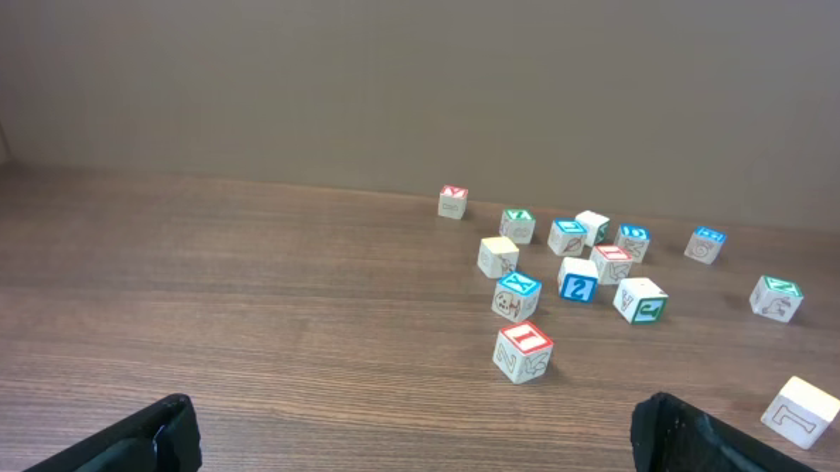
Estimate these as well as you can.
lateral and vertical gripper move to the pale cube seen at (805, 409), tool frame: right by 25.7 cm, down by 15.4 cm
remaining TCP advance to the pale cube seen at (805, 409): 15.9 cm
